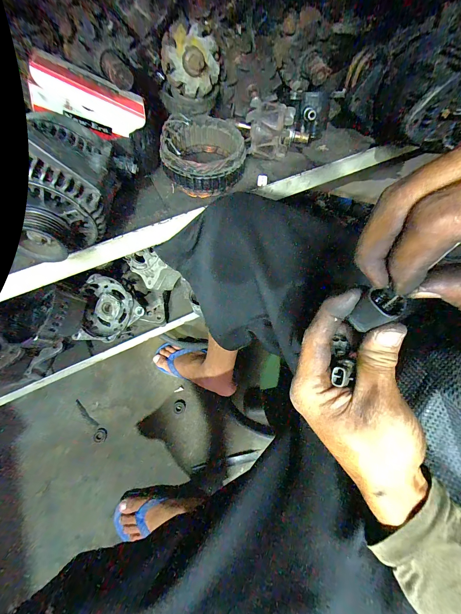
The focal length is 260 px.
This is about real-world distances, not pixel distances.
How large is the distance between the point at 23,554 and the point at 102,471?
189mm

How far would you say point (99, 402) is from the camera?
706 millimetres

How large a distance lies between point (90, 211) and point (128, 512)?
644 millimetres

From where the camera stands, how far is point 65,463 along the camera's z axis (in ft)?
2.090

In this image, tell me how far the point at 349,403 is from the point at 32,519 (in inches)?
30.46

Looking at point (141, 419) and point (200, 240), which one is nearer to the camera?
point (200, 240)

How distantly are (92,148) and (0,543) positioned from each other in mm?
788

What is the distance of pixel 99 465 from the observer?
0.640 metres

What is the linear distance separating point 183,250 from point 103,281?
10.29 inches

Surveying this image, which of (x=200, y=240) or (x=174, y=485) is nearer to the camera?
(x=200, y=240)

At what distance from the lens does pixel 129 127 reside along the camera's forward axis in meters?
0.357

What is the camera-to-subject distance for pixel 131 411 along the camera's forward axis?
0.701 meters

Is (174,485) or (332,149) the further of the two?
(174,485)

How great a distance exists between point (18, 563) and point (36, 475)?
15.4 cm

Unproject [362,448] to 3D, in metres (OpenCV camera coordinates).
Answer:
(0.086, 0.093, 0.169)

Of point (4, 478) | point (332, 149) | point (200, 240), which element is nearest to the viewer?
point (200, 240)

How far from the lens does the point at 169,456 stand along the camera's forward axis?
0.655m

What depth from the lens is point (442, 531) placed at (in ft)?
0.554

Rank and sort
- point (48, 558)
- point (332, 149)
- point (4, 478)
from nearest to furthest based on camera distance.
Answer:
point (332, 149)
point (48, 558)
point (4, 478)

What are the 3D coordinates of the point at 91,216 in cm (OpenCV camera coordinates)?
(-15.9, -10.4, 29.6)

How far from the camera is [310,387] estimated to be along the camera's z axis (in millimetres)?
187

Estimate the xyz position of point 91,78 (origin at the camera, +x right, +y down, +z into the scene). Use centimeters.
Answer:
(-17.8, -29.4, 33.2)

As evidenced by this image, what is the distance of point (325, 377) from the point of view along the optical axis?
0.612 feet
